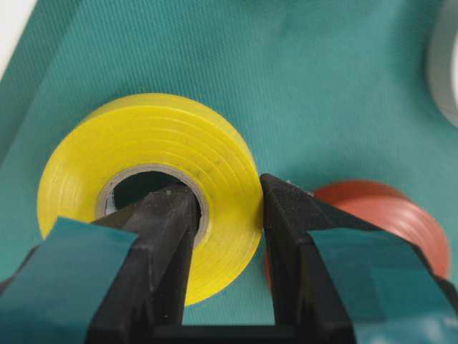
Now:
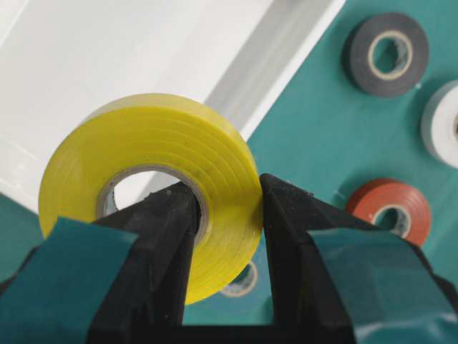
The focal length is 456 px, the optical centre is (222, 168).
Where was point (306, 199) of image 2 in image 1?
on the gripper
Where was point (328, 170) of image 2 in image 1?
hidden
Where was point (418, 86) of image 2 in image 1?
out of view
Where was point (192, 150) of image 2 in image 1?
moved
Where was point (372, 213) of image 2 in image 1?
hidden
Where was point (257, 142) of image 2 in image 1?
[45, 133]
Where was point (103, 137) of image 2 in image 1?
moved
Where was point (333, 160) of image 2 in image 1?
hidden
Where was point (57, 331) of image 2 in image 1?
on the gripper
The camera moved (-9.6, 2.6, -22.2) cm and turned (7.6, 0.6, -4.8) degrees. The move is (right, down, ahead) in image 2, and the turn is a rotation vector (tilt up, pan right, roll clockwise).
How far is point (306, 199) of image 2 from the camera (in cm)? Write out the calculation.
Match in image 1: it moves with the camera, so can't triangulate
Depth: about 12.9 cm
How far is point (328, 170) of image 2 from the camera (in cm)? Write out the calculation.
Match in image 1: hidden, so can't triangulate
Depth: about 40.1 cm
